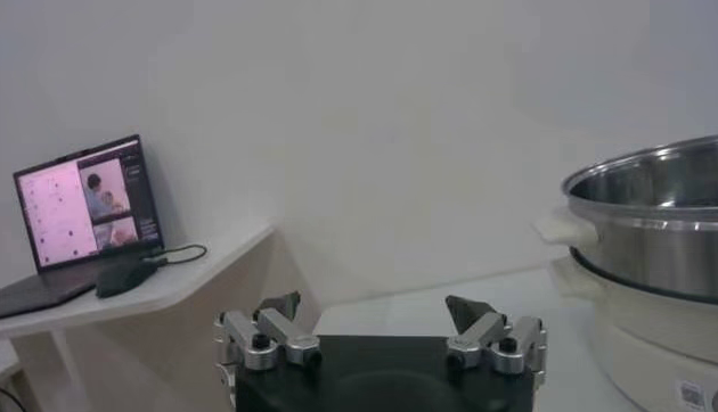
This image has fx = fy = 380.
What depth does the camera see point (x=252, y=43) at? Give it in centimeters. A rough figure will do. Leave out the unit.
74
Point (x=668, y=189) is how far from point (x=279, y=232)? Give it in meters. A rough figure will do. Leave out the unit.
0.65
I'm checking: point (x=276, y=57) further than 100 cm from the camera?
Nope.
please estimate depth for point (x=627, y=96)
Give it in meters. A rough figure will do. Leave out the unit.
0.63
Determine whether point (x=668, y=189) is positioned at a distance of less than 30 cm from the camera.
Nope.
